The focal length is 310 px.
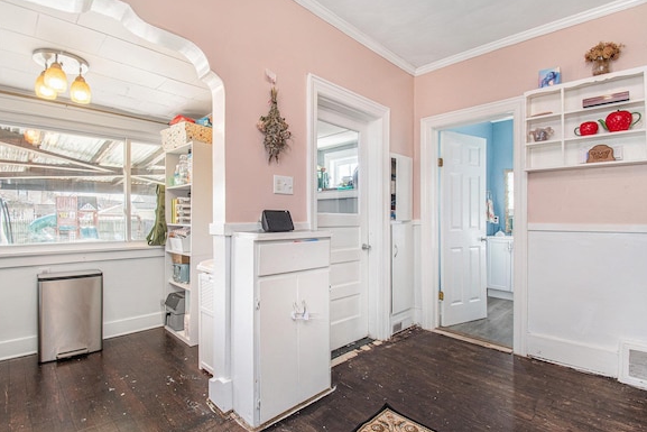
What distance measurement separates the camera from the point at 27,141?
2.85 meters

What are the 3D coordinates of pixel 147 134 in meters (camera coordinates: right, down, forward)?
(-2.04, -0.95, 3.48)

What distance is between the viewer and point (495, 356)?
2738 mm

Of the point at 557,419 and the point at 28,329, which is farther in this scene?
the point at 28,329

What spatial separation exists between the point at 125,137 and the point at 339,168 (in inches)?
96.3

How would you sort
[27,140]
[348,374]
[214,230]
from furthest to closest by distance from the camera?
1. [27,140]
2. [348,374]
3. [214,230]

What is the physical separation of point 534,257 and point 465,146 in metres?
1.47

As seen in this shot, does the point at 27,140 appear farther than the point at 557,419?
Yes

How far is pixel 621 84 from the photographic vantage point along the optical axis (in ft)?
7.85

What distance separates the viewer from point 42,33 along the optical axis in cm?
195

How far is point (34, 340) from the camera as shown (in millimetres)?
2707

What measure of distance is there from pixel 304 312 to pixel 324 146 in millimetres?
1500

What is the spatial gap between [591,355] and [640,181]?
4.42 ft

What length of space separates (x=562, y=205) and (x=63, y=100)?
15.2 ft

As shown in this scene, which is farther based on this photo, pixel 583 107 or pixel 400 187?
pixel 400 187

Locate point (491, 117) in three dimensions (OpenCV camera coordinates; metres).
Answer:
(1.58, -0.93, 2.99)

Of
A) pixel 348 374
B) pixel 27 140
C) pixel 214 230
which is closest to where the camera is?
pixel 214 230

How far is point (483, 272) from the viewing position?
3788 millimetres

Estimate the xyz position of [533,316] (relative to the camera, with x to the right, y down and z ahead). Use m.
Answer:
(1.78, 0.86, 2.75)

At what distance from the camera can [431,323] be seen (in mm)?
3334

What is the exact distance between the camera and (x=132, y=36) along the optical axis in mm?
2028

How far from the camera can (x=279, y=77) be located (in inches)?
83.6

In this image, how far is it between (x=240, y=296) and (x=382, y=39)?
2536mm
